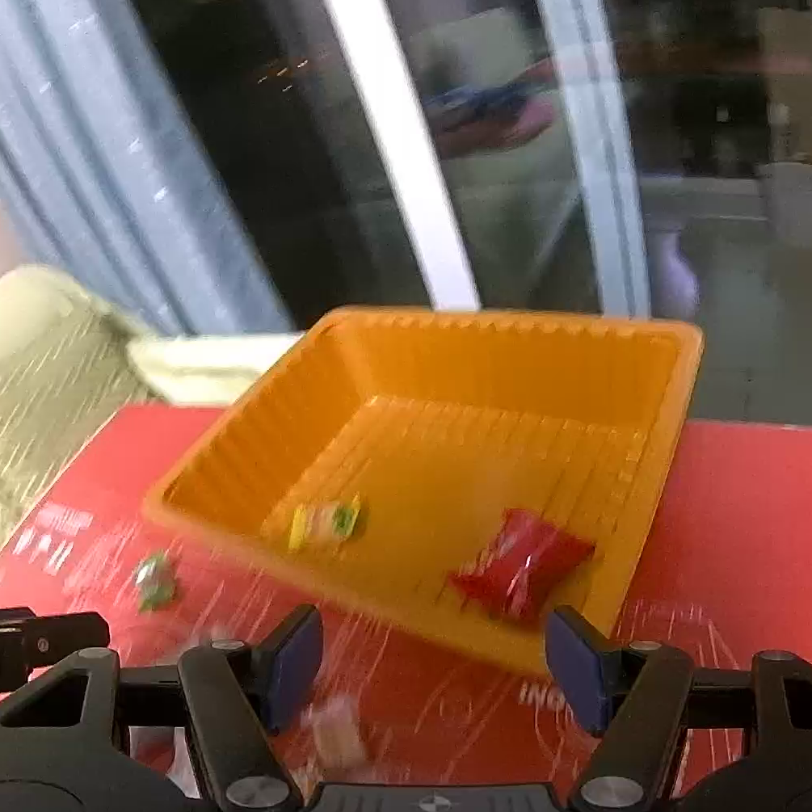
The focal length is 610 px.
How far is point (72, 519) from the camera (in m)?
0.461
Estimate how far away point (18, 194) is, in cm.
100.7
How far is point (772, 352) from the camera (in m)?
1.091
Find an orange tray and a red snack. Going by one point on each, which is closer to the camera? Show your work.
Orange tray: pixel (484, 342), depth ≈ 37.5 cm
Red snack: pixel (520, 569), depth ≈ 27.1 cm
Comparison: 27.1 < 37.5
Closer: red snack
